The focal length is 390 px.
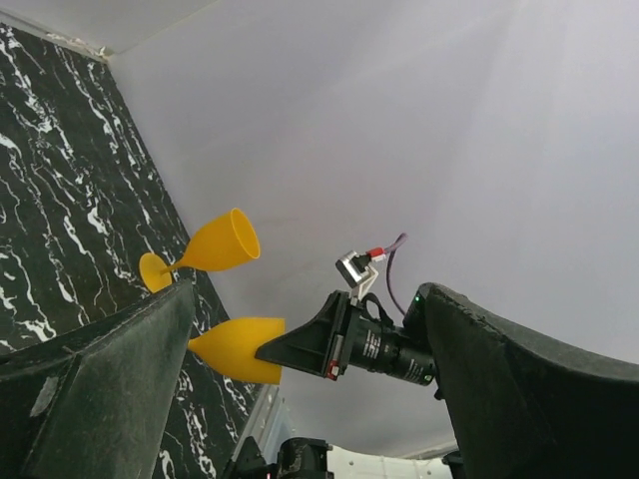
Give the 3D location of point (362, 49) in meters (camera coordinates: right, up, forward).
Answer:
(0.093, 0.356, 0.718)

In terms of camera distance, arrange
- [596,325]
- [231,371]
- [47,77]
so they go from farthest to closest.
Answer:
[596,325], [47,77], [231,371]

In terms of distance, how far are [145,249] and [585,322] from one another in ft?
2.661

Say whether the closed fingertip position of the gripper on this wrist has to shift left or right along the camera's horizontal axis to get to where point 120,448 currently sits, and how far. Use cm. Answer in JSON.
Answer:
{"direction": "left", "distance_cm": 4.5}

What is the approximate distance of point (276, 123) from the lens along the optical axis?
2.500 ft

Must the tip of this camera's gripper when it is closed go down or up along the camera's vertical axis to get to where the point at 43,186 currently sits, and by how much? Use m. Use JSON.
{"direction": "up", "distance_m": 0.087}

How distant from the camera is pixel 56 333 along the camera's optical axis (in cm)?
40.9

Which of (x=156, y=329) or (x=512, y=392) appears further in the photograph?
(x=156, y=329)

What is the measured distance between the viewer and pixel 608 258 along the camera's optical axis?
714 millimetres

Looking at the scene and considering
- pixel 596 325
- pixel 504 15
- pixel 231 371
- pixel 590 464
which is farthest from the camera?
pixel 596 325

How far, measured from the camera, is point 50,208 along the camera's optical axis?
46.8cm

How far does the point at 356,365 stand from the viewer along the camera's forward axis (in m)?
0.456

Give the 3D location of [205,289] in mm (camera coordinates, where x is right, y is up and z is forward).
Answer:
(-206, -92, 752)

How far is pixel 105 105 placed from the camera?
67.0 centimetres

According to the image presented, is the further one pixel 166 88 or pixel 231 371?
pixel 166 88

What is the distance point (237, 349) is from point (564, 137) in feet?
2.159

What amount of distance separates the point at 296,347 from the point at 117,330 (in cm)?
36.5

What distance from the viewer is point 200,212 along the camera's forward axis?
80.3cm

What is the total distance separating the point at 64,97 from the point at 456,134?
0.648m

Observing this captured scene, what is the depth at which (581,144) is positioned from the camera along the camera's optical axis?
68.2 cm

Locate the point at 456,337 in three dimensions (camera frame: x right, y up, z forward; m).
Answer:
(0.043, -0.028, 0.115)

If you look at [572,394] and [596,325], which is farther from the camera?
[596,325]

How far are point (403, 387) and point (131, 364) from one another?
818 millimetres

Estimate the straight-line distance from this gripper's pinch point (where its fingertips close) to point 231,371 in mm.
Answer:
355

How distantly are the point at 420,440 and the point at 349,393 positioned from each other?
184mm

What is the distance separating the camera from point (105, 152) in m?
0.619

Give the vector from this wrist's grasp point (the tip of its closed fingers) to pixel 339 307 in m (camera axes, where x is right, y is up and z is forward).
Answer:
(0.033, -0.056, 0.298)
